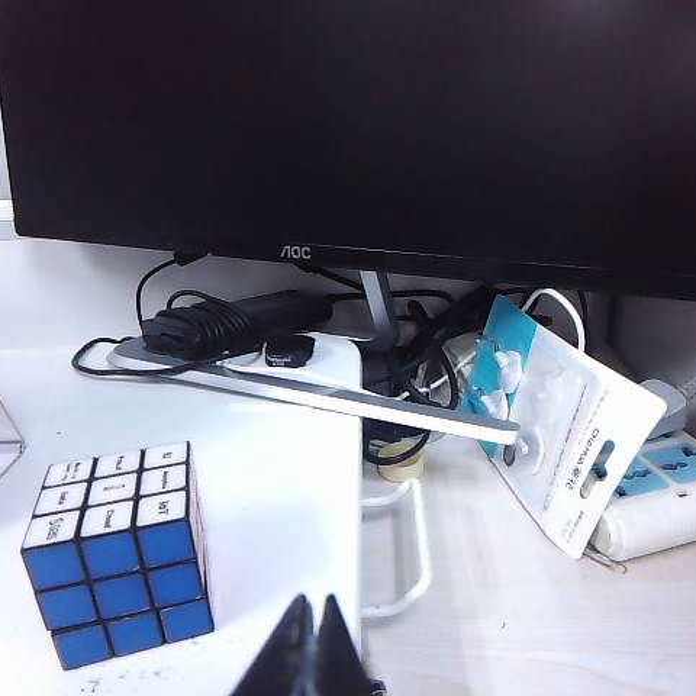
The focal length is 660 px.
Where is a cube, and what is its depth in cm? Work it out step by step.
Pixel: (121, 550)
Edges: (98, 457), (131, 653)
Span in pixels = sqrt((131 - 98)**2 + (653 - 457)**2) = 199 px
True span ~ 7.8 cm
Depth = focal length * true span / span in pixels = 660 * 7.8 / 199 = 25.9 cm
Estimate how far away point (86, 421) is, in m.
0.44
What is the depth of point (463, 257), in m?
0.43
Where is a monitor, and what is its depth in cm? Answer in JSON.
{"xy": [386, 131], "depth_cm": 41.8}
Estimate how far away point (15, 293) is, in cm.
62.0
